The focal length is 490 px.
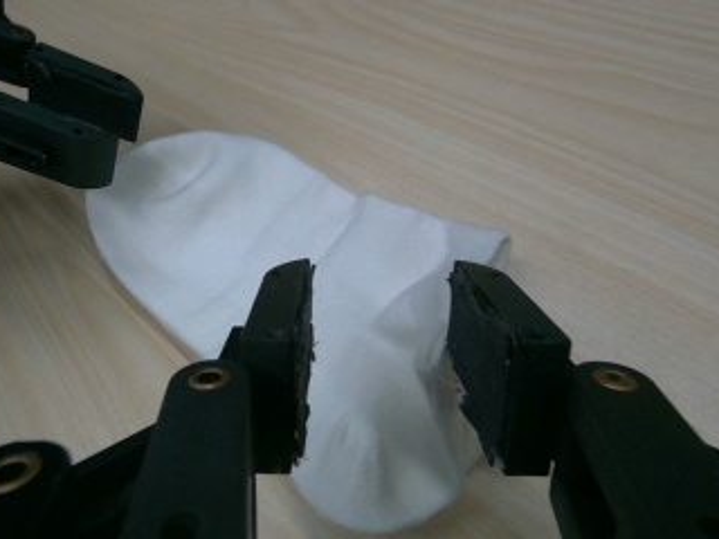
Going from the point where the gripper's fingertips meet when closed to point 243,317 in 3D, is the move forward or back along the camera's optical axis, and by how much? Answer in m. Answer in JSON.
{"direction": "forward", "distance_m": 0.052}

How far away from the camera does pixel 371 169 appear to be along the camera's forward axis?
0.196m

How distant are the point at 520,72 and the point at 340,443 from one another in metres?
0.170

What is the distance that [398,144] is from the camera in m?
0.200

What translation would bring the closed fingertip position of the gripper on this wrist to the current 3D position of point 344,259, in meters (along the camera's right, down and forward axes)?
(-0.009, -0.010, 0.051)

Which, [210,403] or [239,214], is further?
[239,214]

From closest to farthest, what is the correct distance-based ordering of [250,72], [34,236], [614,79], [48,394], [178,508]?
[178,508], [48,394], [614,79], [34,236], [250,72]

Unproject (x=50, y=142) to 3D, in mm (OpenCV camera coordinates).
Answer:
(-100, -41, 153)

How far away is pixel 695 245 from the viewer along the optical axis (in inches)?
6.01

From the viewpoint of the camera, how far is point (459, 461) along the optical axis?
0.380 ft

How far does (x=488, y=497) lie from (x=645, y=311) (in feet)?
0.232

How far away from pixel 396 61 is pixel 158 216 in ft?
0.421

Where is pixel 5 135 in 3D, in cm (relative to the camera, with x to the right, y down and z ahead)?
(-11.3, -4.3, 15.0)

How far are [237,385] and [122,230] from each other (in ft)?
0.506

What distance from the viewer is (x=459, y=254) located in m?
0.150

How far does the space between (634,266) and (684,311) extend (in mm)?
18

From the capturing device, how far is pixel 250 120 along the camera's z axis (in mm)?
228

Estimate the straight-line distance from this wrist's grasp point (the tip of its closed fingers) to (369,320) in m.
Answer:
0.034

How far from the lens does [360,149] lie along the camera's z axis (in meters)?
0.203

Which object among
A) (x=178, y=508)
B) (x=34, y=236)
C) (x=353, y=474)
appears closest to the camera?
(x=178, y=508)

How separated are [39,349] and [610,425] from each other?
197mm

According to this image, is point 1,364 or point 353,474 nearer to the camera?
point 353,474

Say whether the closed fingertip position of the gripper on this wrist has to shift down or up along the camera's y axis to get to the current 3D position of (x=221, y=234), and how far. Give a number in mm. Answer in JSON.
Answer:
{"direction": "up", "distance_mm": 20}

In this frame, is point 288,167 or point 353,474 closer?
point 353,474

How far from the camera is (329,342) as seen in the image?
0.145 meters

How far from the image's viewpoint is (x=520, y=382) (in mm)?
71

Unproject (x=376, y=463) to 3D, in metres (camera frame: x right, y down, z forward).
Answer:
(0.004, 0.043, 0.109)
